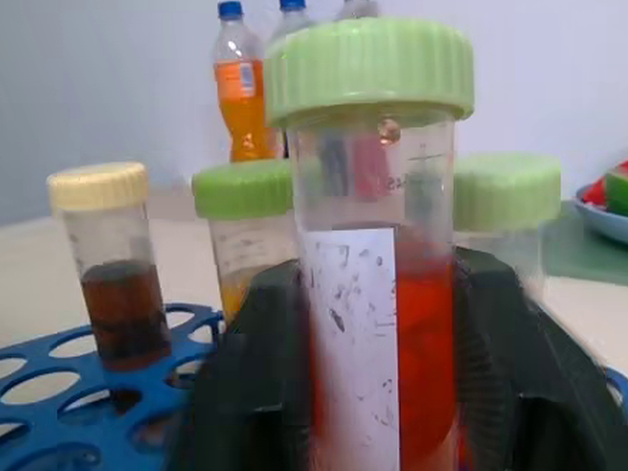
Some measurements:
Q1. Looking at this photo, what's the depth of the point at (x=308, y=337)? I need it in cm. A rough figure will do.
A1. 8

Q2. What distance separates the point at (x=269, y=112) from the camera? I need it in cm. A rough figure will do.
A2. 8

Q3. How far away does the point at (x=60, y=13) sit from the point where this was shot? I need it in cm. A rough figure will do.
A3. 95

